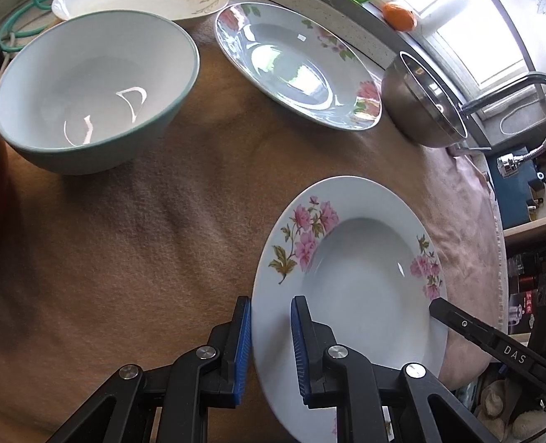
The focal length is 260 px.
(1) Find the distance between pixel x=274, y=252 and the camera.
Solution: 12.7 cm
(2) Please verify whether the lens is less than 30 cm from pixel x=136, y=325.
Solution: Yes
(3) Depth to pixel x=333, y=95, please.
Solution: 23.1 cm
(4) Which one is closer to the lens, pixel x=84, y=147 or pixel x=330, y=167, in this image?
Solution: Pixel x=84, y=147
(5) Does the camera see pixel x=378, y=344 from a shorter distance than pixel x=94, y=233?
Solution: No
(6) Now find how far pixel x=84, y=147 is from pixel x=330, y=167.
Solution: 17.7 cm
